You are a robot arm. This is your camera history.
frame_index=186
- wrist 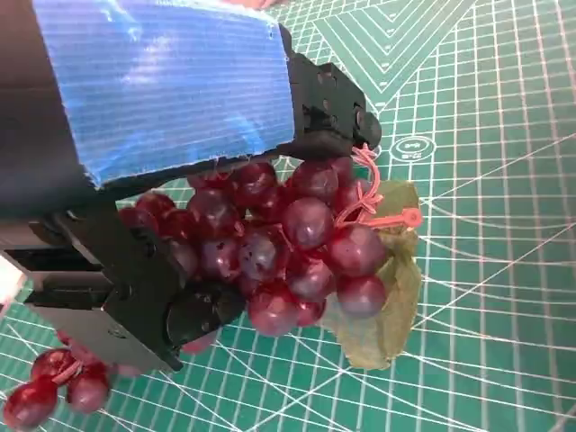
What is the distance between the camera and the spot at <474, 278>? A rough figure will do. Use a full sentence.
Seen from the camera, the spot at <474, 278> lies at a depth of 5 inches.
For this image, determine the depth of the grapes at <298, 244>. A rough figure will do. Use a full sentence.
The grapes at <298, 244> lie at roughly 4 inches from the camera.
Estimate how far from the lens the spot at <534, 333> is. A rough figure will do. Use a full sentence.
In camera coordinates, the spot at <534, 333> has a depth of 5 inches.
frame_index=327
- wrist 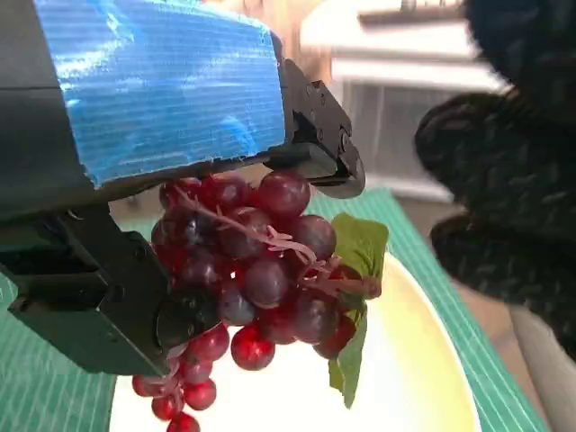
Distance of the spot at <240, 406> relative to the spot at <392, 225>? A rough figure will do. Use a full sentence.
In the real scene, the spot at <392, 225> and the spot at <240, 406> are separated by 11 inches, point to point.
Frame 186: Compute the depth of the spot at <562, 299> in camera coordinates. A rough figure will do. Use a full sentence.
In camera coordinates, the spot at <562, 299> has a depth of 5 inches.
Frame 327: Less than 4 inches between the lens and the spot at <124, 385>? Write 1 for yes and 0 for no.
0
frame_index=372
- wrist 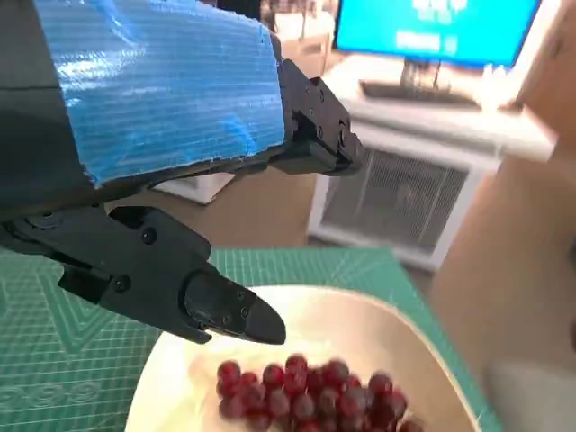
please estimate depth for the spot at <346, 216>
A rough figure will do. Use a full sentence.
From where the picture was taken, the spot at <346, 216> is about 60 inches away.
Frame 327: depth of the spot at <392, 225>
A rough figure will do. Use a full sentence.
From the lens, the spot at <392, 225> is about 17 inches away.
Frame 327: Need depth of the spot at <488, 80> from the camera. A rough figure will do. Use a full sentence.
Along the camera's viewing axis, the spot at <488, 80> is 41 inches out.
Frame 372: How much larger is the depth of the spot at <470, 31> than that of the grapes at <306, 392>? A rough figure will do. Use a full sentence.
With the grapes at <306, 392> set to zero depth, the spot at <470, 31> sits at 29 inches.
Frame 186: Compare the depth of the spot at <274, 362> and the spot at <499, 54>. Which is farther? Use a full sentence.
Comparing how far the spot at <274, 362> and the spot at <499, 54> are from the camera, the farther is the spot at <499, 54>.
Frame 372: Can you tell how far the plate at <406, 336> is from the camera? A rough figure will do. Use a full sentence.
The photo places the plate at <406, 336> at a depth of 12 inches.
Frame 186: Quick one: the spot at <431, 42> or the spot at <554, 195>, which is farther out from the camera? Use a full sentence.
Depth comparison of the spot at <554, 195> and the spot at <431, 42>: the farther is the spot at <431, 42>.
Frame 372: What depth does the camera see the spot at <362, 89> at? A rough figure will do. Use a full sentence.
The spot at <362, 89> appears at a camera distance of 50 inches.
